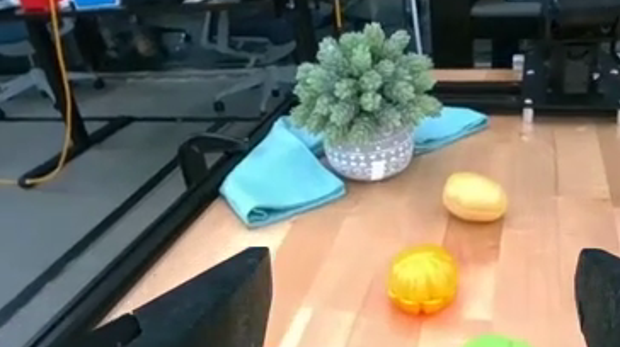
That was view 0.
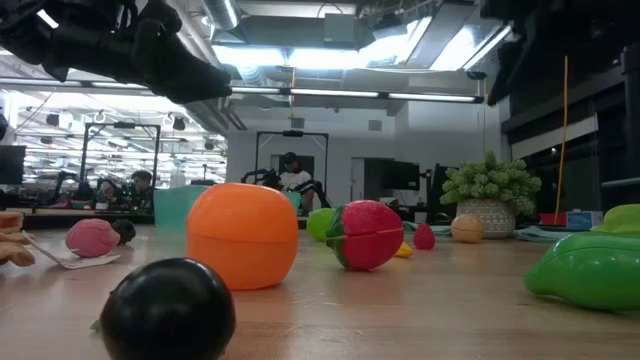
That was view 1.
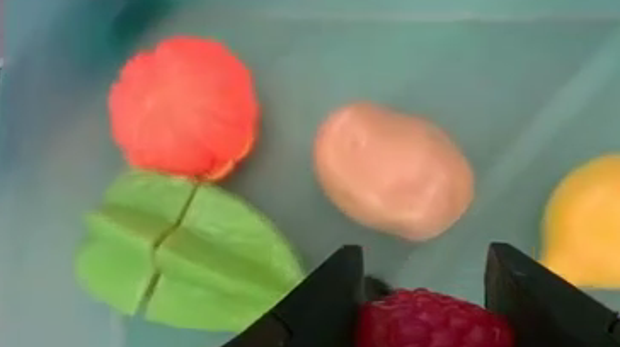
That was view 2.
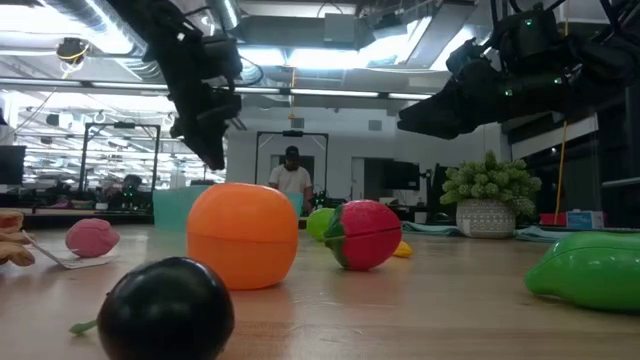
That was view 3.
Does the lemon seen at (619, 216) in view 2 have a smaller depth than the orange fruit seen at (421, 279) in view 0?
Yep
